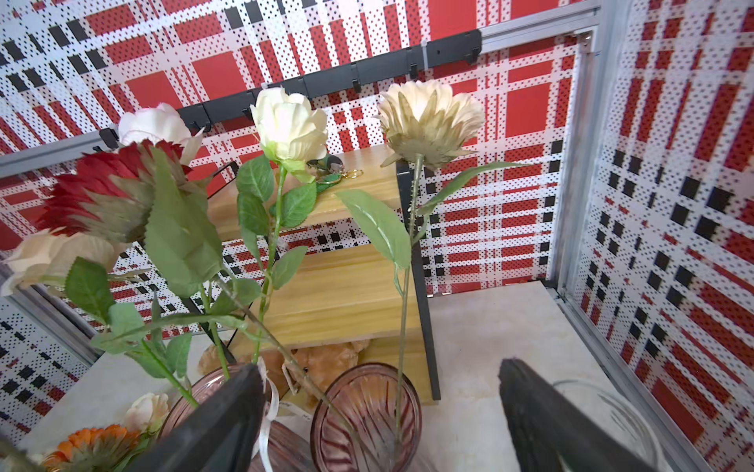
### After going 0.3 m forward, am I still short of the stem at (187,395)?
no

### How far left/right must the TCP travel to sit in line with the stem at (187,395)? Tell me briefly.
Should be 0.20 m left.

### wrist view, fingers at the stem at (187,395), up or down? Tell me briefly.
That's a move down.

